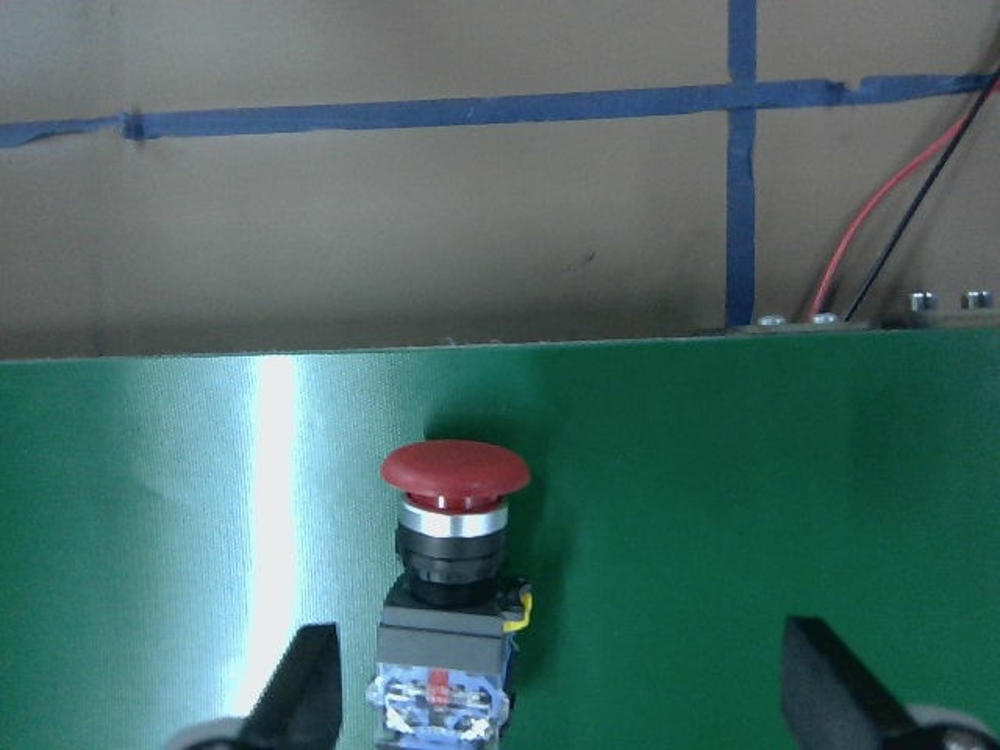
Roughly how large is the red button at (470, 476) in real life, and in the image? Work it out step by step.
True size ≈ 4.0 cm
Edges: (381, 470), (526, 481)
Size in pixels = √((526 − 381)² + (481 − 470)²) = 145 px
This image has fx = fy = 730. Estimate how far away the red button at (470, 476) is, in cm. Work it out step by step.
Depth = focal length × true size ÷ size in pixels = 730 × 4.0 ÷ 145 = 20.1 cm
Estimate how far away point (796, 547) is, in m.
0.20
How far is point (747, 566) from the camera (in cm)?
20.4
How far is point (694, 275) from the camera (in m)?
0.27
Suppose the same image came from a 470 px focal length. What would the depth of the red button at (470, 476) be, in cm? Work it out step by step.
Depth = focal length × true size ÷ size in pixels = 470 × 4.0 ÷ 145 = 13.0 cm
